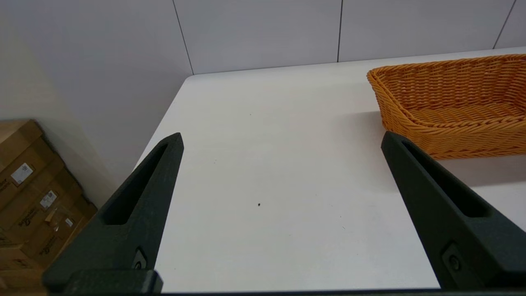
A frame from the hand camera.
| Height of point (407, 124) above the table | 8.4 centimetres |
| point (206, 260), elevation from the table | 0.0 centimetres |
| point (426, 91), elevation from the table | 4.3 centimetres |
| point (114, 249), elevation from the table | 23.6 centimetres |
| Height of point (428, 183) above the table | 22.4 centimetres |
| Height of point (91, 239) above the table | 23.6 centimetres |
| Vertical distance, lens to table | 29.4 centimetres |
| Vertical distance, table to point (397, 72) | 7.9 centimetres |
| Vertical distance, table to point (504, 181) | 0.0 centimetres |
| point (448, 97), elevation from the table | 2.9 centimetres |
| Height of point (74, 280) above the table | 23.9 centimetres |
